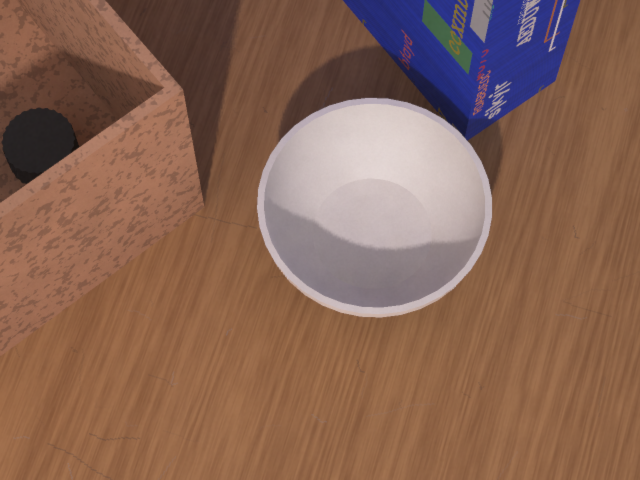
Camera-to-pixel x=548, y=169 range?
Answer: 28.4 inches
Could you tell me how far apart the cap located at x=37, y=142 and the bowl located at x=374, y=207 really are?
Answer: 6.3 inches
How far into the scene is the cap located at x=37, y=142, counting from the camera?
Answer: 27.7 inches
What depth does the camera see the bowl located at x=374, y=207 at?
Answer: 27.9 inches
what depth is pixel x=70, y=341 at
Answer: 27.1 inches
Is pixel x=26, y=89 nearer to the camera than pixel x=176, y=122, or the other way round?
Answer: pixel x=176, y=122
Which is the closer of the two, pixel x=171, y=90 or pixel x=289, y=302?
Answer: pixel x=171, y=90
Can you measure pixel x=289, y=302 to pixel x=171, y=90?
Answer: 5.4 inches
